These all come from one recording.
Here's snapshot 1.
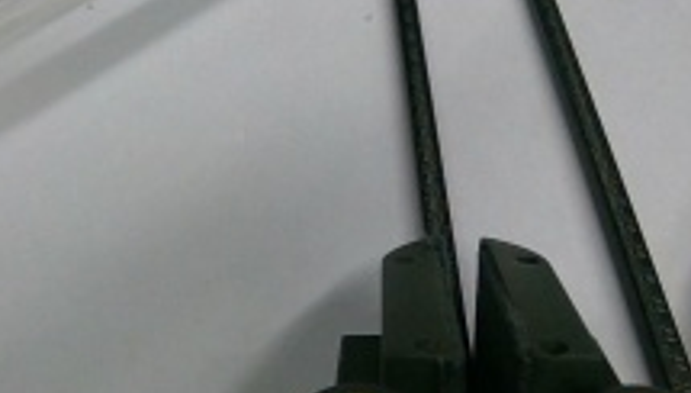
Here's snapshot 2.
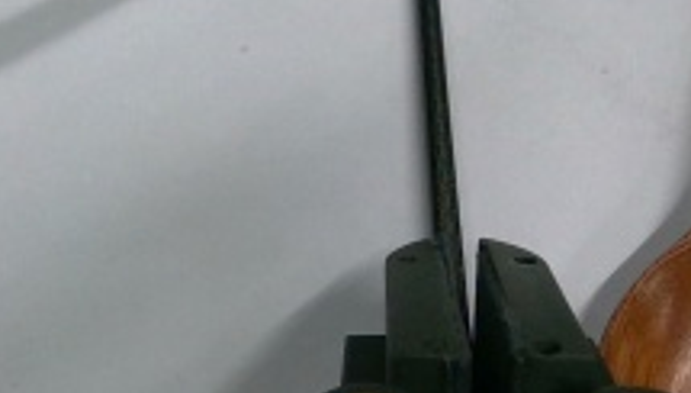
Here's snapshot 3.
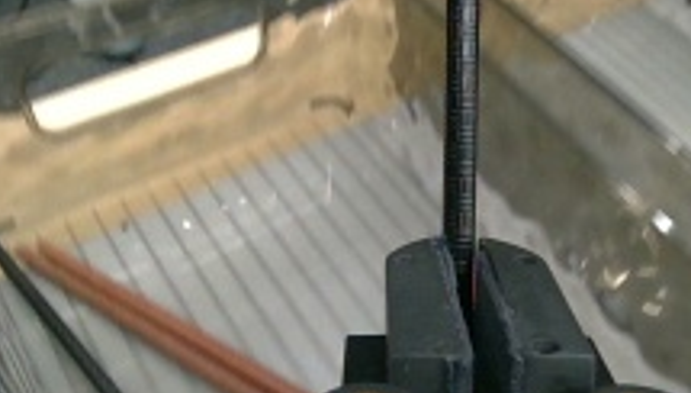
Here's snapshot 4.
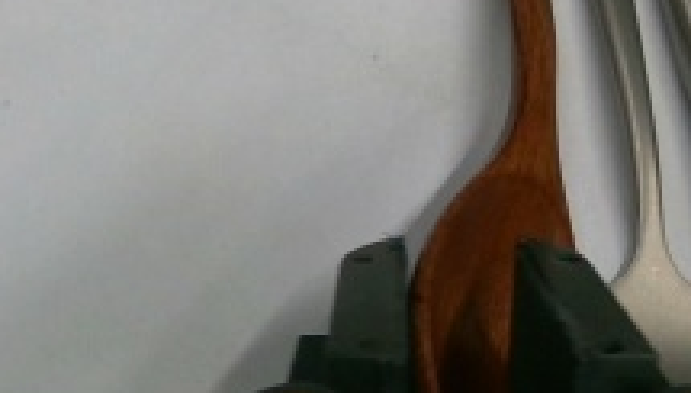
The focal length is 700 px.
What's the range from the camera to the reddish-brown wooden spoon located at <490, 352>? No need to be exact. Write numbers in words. nine centimetres
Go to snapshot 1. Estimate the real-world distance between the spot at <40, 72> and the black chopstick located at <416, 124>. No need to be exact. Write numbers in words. seven centimetres
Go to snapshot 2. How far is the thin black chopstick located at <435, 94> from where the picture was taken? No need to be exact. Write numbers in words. thirteen centimetres
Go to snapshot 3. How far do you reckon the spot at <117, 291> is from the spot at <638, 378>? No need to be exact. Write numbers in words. seventeen centimetres
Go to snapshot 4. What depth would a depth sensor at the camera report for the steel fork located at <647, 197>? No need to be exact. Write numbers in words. thirteen centimetres
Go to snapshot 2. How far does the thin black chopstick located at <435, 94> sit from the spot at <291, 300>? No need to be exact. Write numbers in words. five centimetres
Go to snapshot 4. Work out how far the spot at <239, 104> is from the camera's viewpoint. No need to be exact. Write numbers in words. fourteen centimetres
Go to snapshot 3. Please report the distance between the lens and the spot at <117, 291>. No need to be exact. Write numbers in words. twenty-three centimetres
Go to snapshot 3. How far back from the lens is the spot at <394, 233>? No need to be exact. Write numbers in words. twenty-six centimetres
